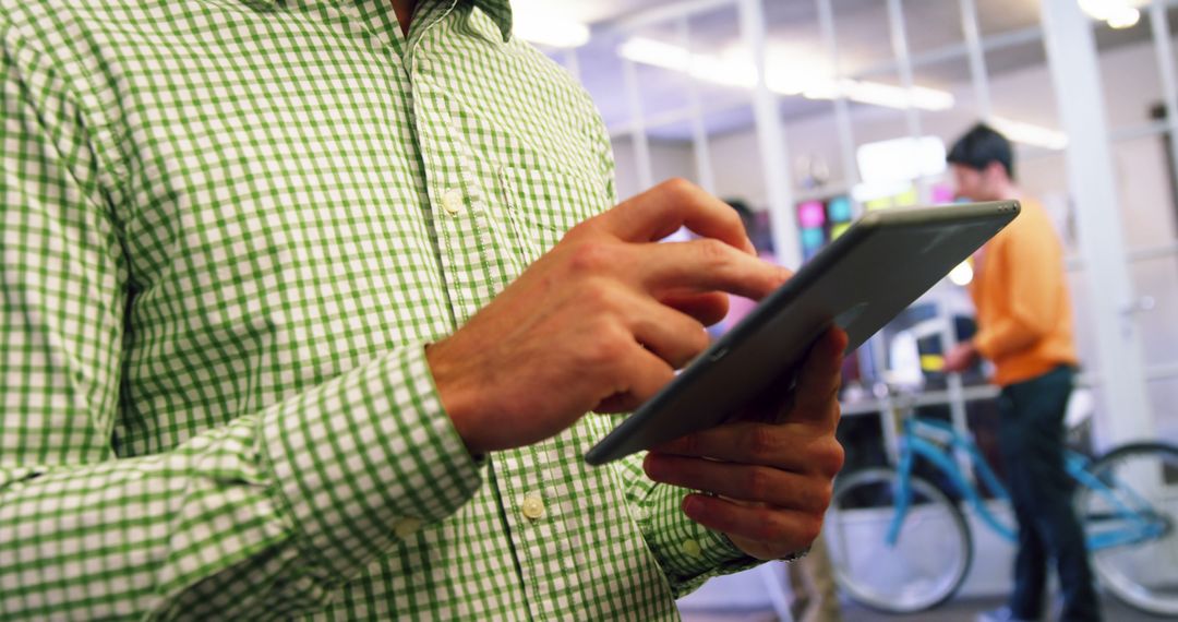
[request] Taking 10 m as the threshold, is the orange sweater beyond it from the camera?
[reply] no
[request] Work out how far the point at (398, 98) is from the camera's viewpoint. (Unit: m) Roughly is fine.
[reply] 1.9 m
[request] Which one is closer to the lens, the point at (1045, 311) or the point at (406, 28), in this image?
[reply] the point at (406, 28)
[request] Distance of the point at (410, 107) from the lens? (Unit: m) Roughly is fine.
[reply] 1.9 m
